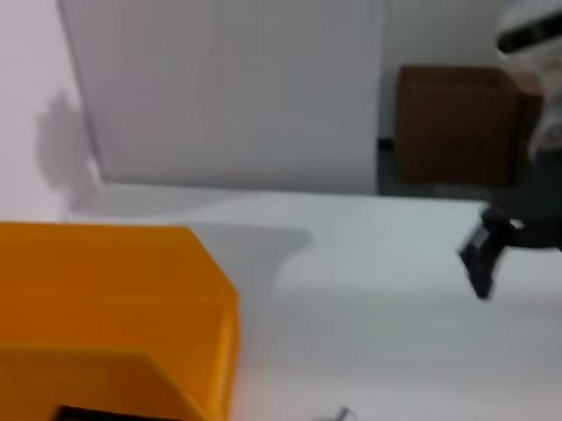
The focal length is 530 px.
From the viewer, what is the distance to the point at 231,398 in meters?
0.390

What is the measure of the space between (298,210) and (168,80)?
23.5 centimetres

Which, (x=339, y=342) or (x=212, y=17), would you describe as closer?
(x=339, y=342)

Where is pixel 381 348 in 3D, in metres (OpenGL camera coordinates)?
(0.086, -0.110, -0.436)

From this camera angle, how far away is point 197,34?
2.114ft

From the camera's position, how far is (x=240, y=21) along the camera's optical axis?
62.7 cm

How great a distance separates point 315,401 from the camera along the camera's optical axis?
394 mm

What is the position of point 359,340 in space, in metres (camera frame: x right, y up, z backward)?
(0.070, -0.106, -0.443)

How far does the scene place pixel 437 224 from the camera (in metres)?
0.587

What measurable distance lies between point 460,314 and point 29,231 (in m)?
0.358

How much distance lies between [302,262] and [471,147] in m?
1.317

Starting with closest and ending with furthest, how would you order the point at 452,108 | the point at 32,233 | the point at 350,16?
1. the point at 32,233
2. the point at 350,16
3. the point at 452,108

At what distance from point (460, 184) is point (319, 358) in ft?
4.696

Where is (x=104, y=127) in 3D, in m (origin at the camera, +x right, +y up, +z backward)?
(-0.222, 0.111, -0.697)

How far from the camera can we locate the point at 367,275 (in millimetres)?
512

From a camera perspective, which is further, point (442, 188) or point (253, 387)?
point (442, 188)

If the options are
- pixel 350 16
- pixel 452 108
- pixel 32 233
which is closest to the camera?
pixel 32 233

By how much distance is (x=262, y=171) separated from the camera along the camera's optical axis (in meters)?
0.691

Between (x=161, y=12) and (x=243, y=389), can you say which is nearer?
(x=243, y=389)

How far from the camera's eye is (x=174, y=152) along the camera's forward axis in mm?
700

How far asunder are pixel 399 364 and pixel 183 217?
0.949 ft

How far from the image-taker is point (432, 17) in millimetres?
1794

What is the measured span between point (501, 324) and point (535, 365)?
45mm
